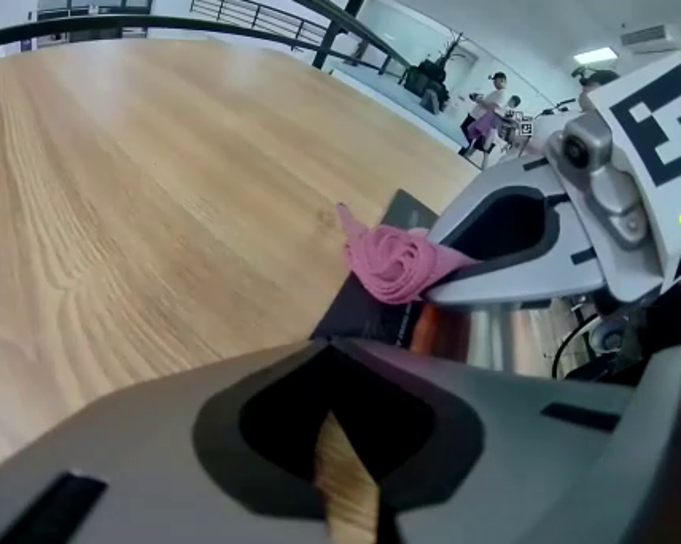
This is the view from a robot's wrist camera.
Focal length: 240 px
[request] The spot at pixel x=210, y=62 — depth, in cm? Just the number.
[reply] 27.2
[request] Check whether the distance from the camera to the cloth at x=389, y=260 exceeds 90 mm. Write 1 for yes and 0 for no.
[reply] 1
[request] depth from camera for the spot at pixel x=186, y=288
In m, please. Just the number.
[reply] 0.104
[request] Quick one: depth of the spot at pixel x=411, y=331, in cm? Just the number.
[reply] 15.4
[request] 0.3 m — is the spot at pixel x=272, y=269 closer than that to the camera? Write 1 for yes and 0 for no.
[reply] 1
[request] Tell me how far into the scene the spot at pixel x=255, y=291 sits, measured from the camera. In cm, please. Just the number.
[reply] 12.2
